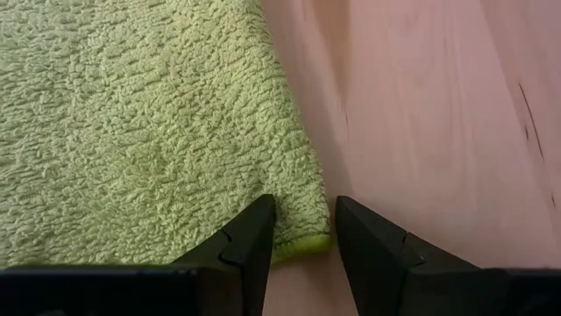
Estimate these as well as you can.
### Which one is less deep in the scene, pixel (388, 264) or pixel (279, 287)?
Pixel (388, 264).

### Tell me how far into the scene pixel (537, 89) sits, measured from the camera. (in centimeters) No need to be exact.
About 12 cm.

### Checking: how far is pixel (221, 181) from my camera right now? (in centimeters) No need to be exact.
About 11 cm.

